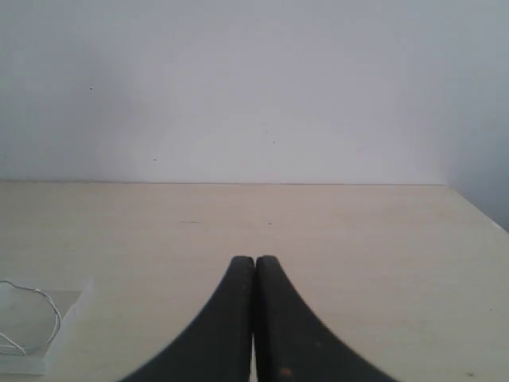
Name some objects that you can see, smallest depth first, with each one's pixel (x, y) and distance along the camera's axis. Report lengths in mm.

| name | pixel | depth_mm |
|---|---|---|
| white cable | [13, 348] | 355 |
| clear plastic container | [25, 316] | 392 |

